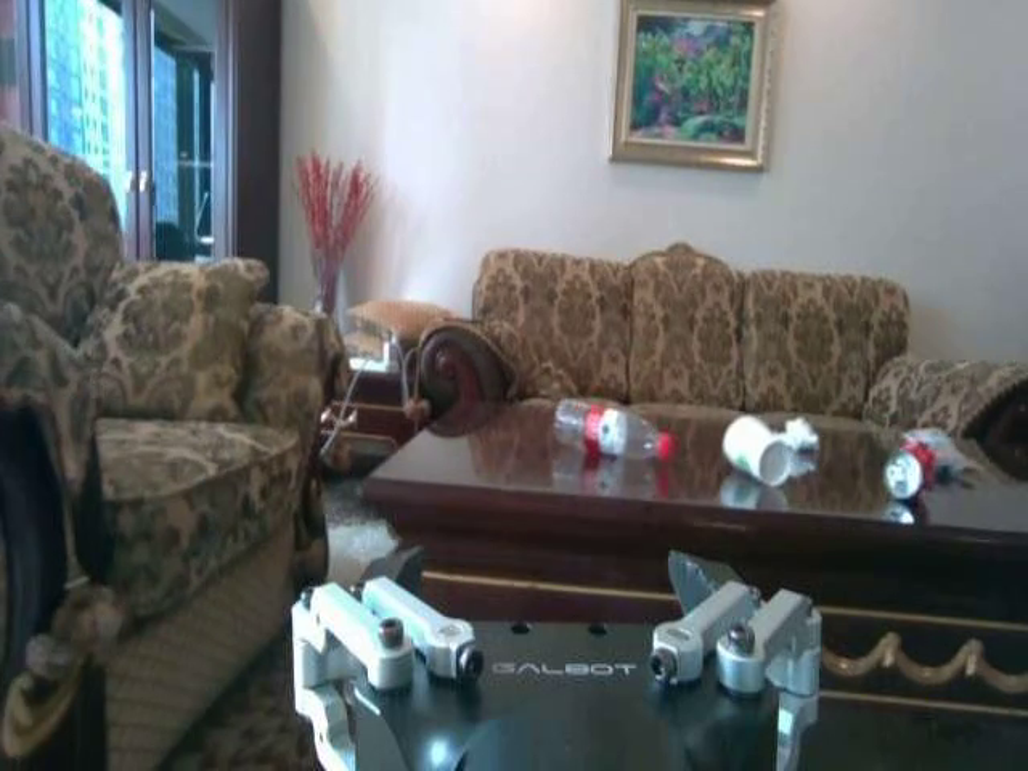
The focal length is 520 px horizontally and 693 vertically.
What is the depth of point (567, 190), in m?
2.92
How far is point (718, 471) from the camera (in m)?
0.89
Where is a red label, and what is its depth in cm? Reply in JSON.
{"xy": [590, 416], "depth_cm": 97.1}
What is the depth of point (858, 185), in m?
2.82
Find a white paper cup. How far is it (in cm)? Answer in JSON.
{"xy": [758, 450], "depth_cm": 84.3}
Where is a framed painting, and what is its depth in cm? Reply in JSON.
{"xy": [694, 60], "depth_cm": 282.4}
